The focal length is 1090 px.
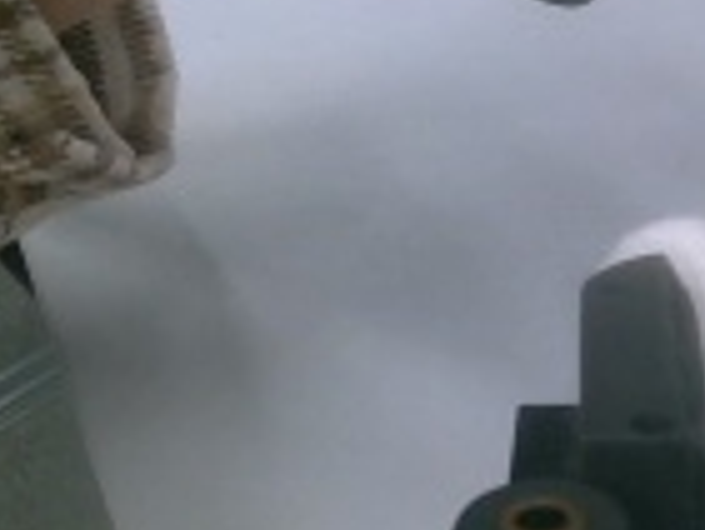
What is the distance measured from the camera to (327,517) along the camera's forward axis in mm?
234

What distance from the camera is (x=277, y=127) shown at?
34.0 centimetres

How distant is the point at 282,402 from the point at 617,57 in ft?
0.450

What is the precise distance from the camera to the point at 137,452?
26.8 cm

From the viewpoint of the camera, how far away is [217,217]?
1.046 ft

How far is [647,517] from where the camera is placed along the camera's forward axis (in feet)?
0.249

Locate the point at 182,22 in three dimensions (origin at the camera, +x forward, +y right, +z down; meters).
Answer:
(0.405, -0.056, -0.085)

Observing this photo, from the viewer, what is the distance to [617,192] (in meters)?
0.269

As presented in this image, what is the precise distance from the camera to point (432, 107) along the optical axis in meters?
0.320

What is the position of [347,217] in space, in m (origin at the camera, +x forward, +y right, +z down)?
(0.299, 0.000, -0.013)

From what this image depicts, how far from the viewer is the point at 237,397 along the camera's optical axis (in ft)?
0.880

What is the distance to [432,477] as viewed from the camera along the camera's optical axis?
0.229 meters

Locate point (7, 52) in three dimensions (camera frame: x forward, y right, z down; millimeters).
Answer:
(205, -57, -36)

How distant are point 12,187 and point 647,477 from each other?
0.170 meters

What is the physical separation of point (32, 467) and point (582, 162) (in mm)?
1086

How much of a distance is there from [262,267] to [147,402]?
45mm
